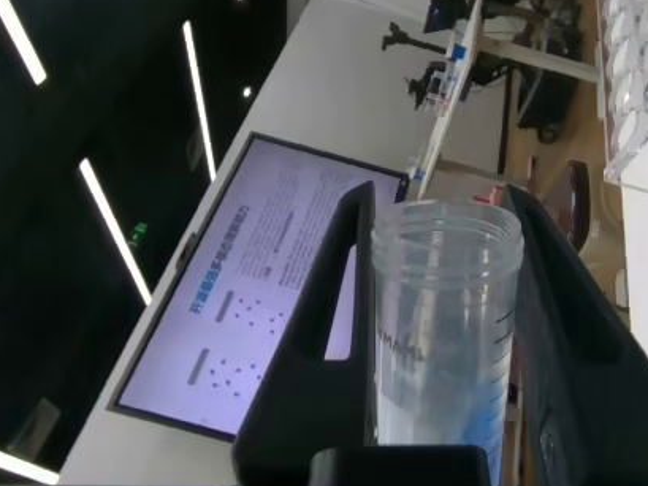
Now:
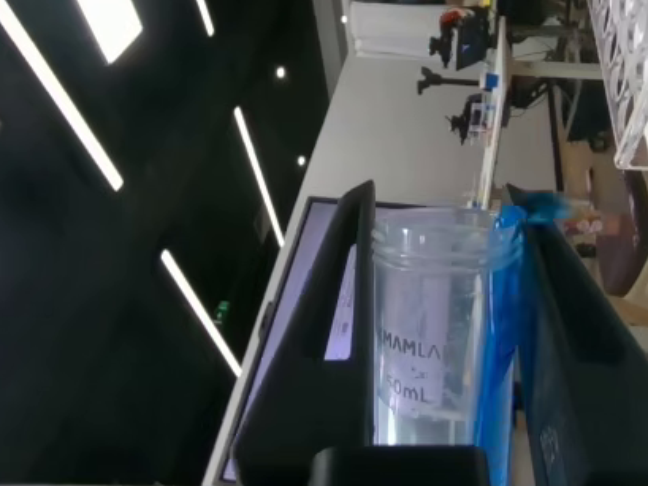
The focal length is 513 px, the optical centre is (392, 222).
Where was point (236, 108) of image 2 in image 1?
[186, 22]
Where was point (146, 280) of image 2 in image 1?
[58, 189]
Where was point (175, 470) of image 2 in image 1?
[62, 385]
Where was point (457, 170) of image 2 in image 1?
[405, 133]
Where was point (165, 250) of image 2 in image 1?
[85, 160]
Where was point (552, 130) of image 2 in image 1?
[504, 112]
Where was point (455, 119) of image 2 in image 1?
[414, 83]
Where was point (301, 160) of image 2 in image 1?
[247, 92]
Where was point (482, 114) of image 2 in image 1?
[441, 84]
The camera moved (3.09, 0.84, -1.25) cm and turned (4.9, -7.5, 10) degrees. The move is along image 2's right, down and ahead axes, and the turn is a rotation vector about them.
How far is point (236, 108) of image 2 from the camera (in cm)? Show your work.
In image 1: (186, 22)
Lens distortion: small
Without the rotation = (186, 22) rotated by (-4.9, 7.5, -10) degrees = (239, 109)
Parallax in x = 239 - 236 = 3 px, too small to triangulate
Depth ≈ 526.1 cm
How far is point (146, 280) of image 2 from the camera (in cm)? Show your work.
In image 1: (58, 189)
Lens distortion: small
Without the rotation = (58, 189) rotated by (-4.9, 7.5, -10) degrees = (149, 282)
Parallax in x = 149 - 146 = 3 px, too small to triangulate
Depth ≈ 417.0 cm
